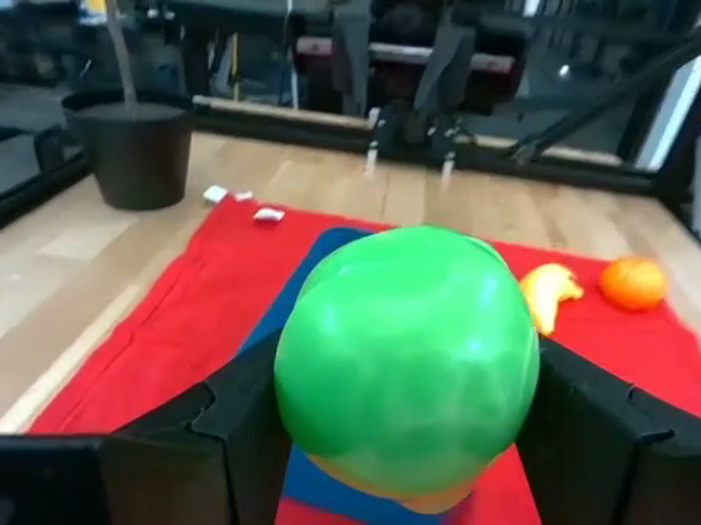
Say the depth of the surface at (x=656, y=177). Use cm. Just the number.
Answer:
65.0
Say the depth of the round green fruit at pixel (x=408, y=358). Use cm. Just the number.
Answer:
6.9
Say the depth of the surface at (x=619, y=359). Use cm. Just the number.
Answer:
35.5
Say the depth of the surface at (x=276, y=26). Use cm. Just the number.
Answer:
94.1
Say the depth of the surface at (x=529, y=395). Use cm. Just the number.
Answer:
7.8
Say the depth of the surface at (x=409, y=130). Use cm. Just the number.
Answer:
67.2
